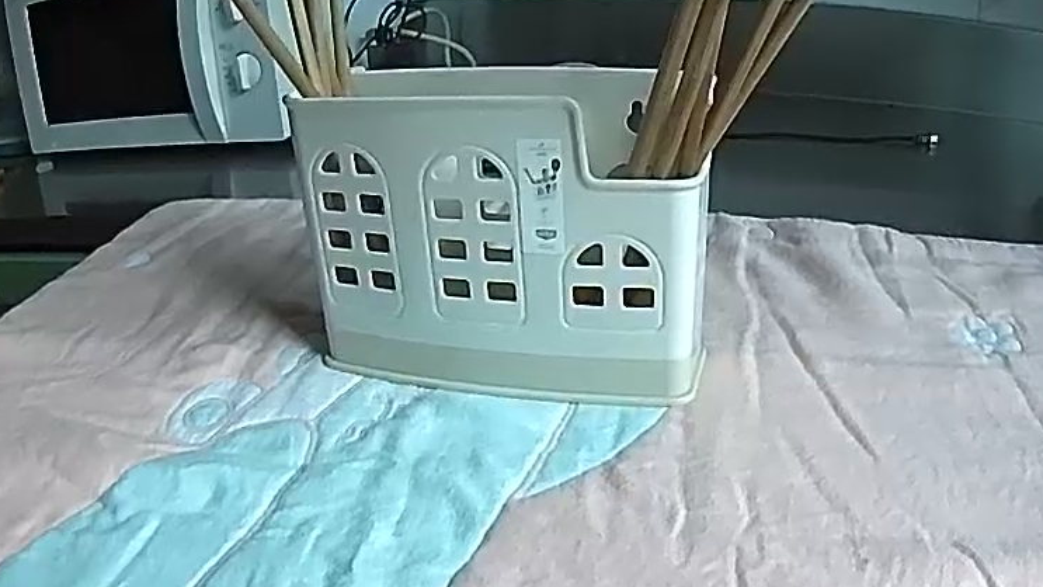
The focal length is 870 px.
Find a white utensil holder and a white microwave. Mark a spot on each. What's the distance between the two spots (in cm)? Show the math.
White utensil holder: at (485, 252), depth: about 37.7 cm
White microwave: at (134, 49), depth: about 84.0 cm
Difference across the image: about 57.6 cm
Depth difference = 84.0 - 37.7 = 46.3 cm
Distance = sqrt(difference across the image^2 + depth difference^2) = sqrt(57.6^2 + 46.3^2) = 73.9 cm
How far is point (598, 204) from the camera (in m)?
0.356
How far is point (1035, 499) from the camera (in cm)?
32.7
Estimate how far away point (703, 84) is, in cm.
30.7
